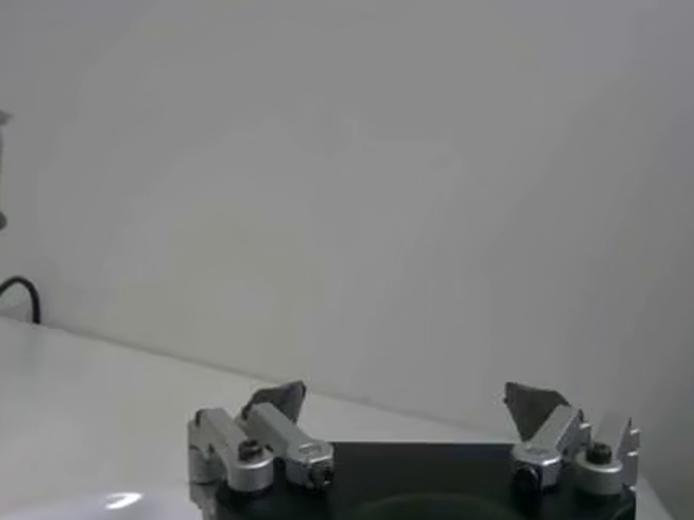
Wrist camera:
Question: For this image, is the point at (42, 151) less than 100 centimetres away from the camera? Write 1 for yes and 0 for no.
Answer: 1

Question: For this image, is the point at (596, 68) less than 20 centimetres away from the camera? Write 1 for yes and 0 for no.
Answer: 0

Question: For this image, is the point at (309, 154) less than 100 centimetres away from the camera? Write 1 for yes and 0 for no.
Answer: 1

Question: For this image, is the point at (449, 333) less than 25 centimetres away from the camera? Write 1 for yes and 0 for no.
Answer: 0

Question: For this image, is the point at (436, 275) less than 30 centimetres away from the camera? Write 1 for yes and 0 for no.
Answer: 0

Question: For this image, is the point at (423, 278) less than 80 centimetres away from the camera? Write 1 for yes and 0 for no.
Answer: 1

